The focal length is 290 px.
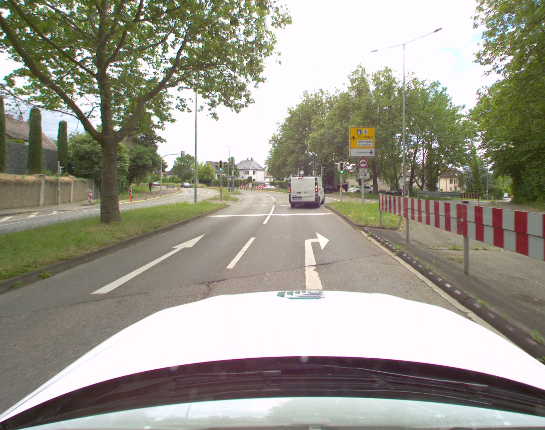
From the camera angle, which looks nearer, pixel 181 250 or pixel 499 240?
pixel 499 240

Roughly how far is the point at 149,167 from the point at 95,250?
4332 centimetres

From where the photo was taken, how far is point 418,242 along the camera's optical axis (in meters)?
7.02

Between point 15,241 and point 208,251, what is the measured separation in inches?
184

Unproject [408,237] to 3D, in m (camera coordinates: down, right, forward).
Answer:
(0.57, 3.46, 7.09)

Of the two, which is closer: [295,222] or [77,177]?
[295,222]

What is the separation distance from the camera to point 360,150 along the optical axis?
16.0 m

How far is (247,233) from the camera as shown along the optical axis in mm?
9318

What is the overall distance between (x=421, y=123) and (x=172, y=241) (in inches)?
1449

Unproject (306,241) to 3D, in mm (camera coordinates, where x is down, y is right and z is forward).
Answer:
(669, 936, 7738)

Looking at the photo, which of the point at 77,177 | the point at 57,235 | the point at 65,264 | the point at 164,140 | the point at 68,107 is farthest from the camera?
the point at 77,177

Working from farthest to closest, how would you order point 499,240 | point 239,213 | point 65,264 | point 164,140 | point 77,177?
1. point 77,177
2. point 239,213
3. point 164,140
4. point 65,264
5. point 499,240

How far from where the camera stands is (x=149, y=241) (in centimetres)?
854

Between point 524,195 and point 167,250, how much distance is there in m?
33.2

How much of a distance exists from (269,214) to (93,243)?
329 inches

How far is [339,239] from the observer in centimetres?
784

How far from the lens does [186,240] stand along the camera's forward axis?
335 inches

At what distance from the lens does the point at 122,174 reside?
34266 millimetres

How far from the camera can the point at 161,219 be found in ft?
39.3

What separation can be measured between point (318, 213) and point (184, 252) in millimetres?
8784

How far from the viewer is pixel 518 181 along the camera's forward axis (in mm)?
26612

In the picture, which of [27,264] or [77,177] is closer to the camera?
[27,264]

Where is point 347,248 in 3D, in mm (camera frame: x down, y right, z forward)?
(754, 1799, 6763)
